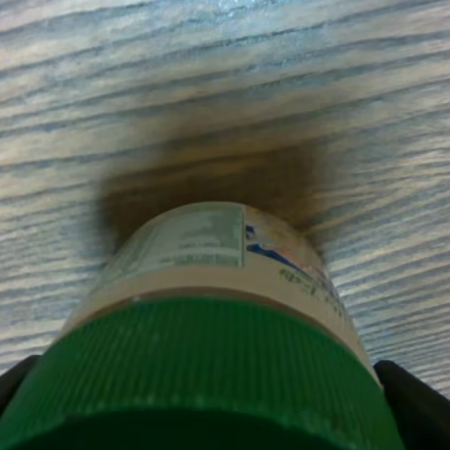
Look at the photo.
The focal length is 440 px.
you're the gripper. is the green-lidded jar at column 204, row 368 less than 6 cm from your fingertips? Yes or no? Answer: yes
